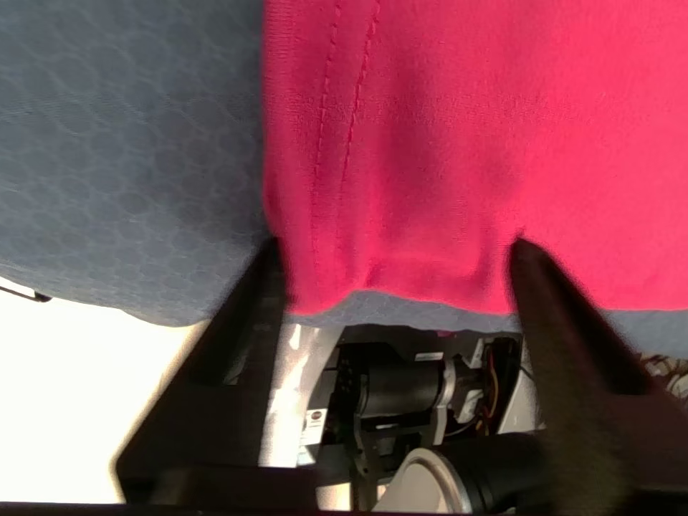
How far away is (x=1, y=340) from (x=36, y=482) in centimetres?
27.9

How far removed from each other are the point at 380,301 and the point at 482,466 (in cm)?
33.8

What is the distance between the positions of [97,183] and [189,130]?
2.5 centimetres

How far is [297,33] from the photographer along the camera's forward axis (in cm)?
8.8

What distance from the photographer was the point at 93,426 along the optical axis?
76.1 cm

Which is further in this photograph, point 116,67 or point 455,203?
point 455,203

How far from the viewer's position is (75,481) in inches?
31.28

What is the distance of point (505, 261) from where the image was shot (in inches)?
4.80

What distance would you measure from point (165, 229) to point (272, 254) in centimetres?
2.8

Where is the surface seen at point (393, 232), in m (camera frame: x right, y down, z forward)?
(0.013, -0.006, 0.117)

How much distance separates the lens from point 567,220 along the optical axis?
0.424 feet

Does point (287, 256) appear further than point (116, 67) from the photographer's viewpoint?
Yes

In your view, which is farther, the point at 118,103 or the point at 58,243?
the point at 58,243

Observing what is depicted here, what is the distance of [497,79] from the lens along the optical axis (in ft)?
0.333

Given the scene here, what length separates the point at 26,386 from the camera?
27.51 inches

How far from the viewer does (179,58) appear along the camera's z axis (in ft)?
0.301

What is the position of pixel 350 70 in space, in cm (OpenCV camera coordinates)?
(0.1, -3.8, 9.4)

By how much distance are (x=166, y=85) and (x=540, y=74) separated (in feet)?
0.266

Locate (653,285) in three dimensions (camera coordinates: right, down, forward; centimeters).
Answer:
(11.5, 1.0, 16.6)

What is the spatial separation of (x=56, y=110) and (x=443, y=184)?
0.083m

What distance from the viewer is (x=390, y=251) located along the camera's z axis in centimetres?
12.1
